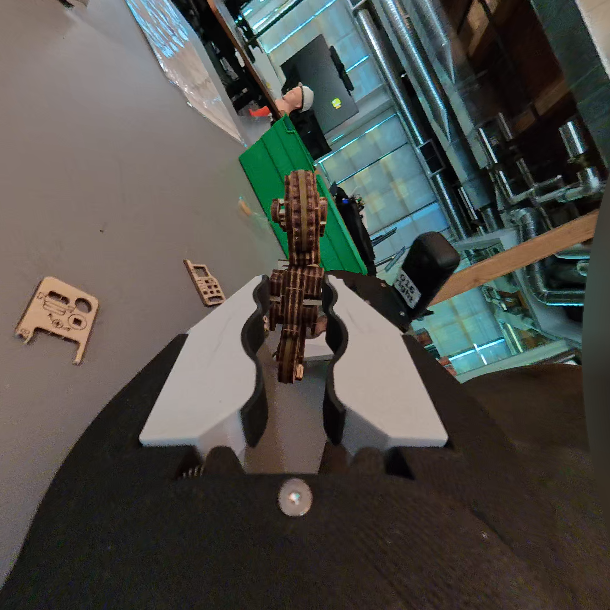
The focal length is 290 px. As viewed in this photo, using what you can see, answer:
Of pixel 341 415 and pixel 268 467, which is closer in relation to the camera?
pixel 341 415

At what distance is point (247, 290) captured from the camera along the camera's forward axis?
0.383 ft

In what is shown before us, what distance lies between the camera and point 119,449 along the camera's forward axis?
60mm

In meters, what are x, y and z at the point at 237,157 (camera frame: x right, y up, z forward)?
(-0.115, 0.251, 0.480)

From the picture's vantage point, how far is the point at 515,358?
3473 mm

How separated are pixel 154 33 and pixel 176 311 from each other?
0.421 m

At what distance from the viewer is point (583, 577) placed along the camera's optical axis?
0.551ft

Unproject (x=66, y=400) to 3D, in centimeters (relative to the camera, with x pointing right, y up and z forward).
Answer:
(-8.9, -3.6, 10.5)

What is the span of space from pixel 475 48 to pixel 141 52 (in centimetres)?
509.8

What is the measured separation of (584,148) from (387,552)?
11.065 feet

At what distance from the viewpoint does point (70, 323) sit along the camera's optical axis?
0.375 feet

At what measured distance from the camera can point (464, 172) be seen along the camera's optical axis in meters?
4.573

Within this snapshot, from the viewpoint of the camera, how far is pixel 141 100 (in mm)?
258

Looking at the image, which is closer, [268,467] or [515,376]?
[268,467]

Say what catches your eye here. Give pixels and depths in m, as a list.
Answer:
- model [296, 286]: 0.140 m
- grey desk [70, 146]: 0.159 m

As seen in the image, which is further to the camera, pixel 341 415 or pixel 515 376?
pixel 515 376

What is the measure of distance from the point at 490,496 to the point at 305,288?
10.4cm

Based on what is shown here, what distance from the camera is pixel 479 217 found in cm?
490.4
